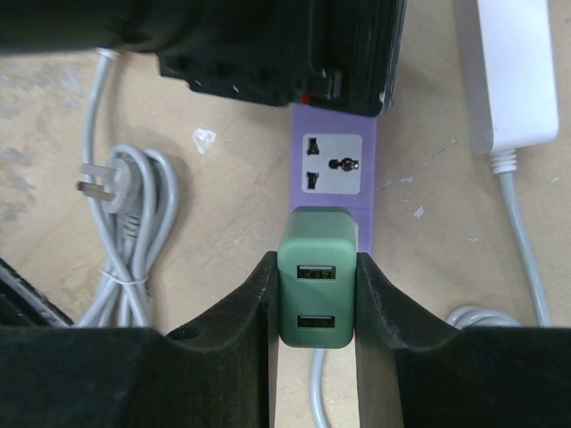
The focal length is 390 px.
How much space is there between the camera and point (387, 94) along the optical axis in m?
0.14

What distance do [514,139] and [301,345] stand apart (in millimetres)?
141

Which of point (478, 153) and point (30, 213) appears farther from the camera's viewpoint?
point (30, 213)

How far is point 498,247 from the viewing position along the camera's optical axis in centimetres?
22.7

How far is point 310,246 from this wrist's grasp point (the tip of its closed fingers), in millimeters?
29

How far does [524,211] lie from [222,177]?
19.4 centimetres

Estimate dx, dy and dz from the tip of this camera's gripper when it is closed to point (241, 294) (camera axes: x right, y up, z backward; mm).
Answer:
(-24, -3, 48)

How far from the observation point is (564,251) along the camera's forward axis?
0.22 metres

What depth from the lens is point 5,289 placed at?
33.1 centimetres

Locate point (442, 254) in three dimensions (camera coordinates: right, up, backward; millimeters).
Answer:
(100, -26, -236)

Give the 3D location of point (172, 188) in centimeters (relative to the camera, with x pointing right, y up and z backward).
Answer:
(-7.3, 1.6, -26.0)

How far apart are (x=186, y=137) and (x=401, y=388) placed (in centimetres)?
24.9

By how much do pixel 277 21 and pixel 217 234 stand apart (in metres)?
0.17

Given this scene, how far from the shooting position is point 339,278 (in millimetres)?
122

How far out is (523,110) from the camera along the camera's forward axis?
0.570ft

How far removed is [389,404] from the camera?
6.0 cm

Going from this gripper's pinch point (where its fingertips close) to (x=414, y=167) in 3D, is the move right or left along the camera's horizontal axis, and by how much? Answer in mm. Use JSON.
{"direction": "right", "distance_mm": 67}

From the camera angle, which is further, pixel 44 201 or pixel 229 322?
pixel 44 201

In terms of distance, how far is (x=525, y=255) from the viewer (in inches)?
8.10

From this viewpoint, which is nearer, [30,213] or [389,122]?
[389,122]

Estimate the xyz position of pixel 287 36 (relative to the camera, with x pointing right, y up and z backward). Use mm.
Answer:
(1, 60, -132)

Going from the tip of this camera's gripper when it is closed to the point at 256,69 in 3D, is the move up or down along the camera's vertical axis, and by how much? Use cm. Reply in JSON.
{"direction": "up", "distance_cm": 7.0}

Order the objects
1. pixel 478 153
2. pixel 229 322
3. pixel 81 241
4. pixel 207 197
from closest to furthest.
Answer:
pixel 229 322 < pixel 478 153 < pixel 207 197 < pixel 81 241

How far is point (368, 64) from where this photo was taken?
5.42 inches

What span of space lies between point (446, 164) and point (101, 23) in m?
0.20

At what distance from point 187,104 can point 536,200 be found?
0.762 feet

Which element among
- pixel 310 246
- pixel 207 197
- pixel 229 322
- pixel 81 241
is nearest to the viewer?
pixel 229 322
